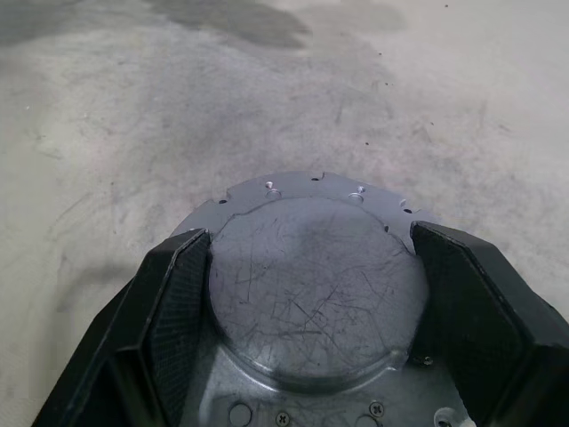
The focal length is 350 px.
I need the actual distance from the point at (330, 278) to the point at (129, 43), not the on-screen one. Use cm. Number only.
=> 21.3
Work out which of the point at (378, 336) and the point at (68, 310) is closer to the camera.
=> point at (378, 336)
Depth check: which is nearer the camera, the point at (149, 392) or the point at (129, 43)?
=> point at (149, 392)
How much larger is the depth of the point at (65, 41) than that of the point at (330, 278)? Use cm. Number only.
=> 12.7
Depth of the point at (289, 83) from the viewer? Use cm. Number only.
=> 20.7
What's the 3D distance the point at (378, 336) to the point at (149, 392)? Use cm. Number only.
=> 5.1
